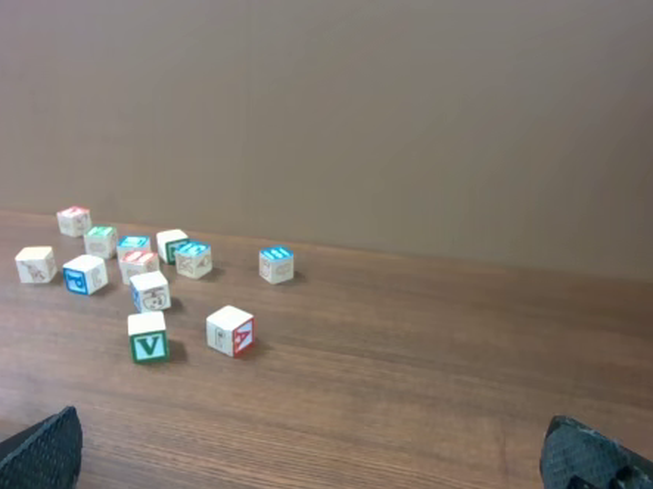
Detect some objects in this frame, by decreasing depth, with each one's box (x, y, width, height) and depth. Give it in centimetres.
1. white letter block: [56, 206, 35, 31], 61.8 cm
2. white letter block: [84, 225, 34, 34], 56.8 cm
3. white letter block: [156, 230, 33, 34], 54.7 cm
4. white letter block: [116, 236, 36, 25], 54.5 cm
5. white letter block: [175, 242, 37, 38], 52.7 cm
6. white letter block: [259, 246, 34, 38], 52.2 cm
7. white letter block: [119, 250, 40, 34], 50.7 cm
8. white letter block: [15, 246, 41, 37], 50.6 cm
9. white letter block: [63, 255, 46, 40], 48.6 cm
10. white letter block: [130, 271, 41, 41], 45.7 cm
11. white letter block: [206, 306, 49, 50], 39.8 cm
12. white letter block: [128, 312, 42, 50], 39.0 cm

